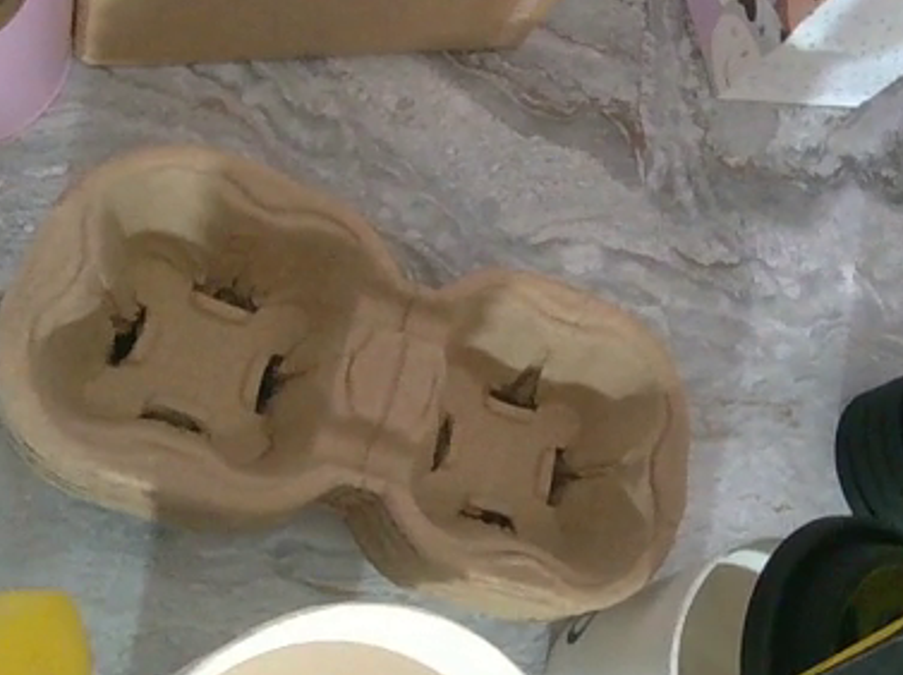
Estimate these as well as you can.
[request] If the photo were rotated 90 degrees clockwise, would the lid appear below or above the brown pulp cup carrier?
[reply] below
[request] If the brown pulp cup carrier slid into the lid, which way would the lid get knocked from the camera's view, right or left?
[reply] right
